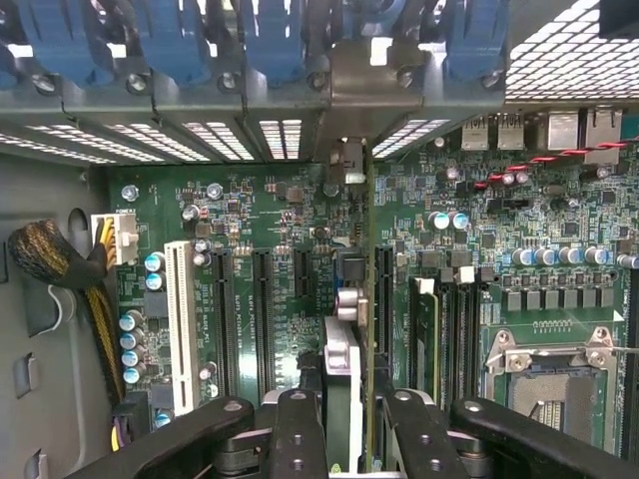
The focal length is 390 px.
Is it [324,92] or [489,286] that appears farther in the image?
[489,286]

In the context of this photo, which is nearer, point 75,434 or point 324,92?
point 324,92

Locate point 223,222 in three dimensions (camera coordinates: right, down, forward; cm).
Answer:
(-4.8, -1.1, 19.9)

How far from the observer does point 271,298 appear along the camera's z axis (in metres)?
0.203

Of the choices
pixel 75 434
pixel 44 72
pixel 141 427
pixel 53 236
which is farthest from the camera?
pixel 141 427

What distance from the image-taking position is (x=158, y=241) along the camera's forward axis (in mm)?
198

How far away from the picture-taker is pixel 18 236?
13.0cm

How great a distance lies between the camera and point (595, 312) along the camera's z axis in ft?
0.703

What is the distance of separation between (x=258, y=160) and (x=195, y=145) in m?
0.053

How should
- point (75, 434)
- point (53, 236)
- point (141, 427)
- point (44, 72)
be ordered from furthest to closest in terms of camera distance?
point (141, 427), point (75, 434), point (53, 236), point (44, 72)

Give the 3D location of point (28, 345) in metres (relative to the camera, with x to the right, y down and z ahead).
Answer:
(-0.108, 0.038, 0.144)

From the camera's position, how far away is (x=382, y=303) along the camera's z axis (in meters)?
0.202

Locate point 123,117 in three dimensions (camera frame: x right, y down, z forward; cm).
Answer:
(-4.7, -3.1, 9.4)

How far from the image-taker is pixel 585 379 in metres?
0.216

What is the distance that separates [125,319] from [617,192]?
0.266m

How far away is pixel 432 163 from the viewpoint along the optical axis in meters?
0.202

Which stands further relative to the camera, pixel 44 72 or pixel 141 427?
pixel 141 427

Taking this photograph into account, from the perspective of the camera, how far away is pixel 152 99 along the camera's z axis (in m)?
0.089

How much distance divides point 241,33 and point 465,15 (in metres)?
0.046

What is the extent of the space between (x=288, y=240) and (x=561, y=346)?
0.524ft

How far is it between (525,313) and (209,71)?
0.201 m

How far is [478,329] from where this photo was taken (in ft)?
0.686

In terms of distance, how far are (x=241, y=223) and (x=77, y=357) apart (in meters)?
0.096
